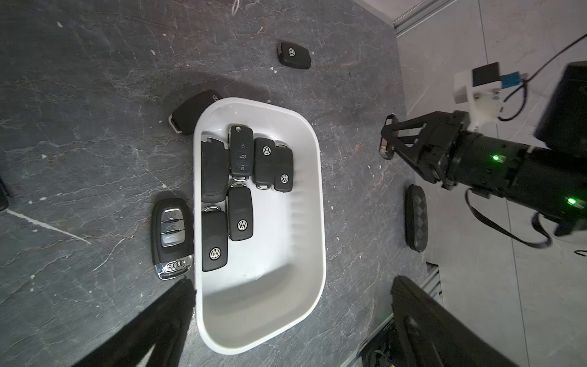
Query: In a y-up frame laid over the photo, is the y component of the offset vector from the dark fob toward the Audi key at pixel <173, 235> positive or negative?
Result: negative
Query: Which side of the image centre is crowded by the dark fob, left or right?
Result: left
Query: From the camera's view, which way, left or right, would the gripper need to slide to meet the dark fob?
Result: left
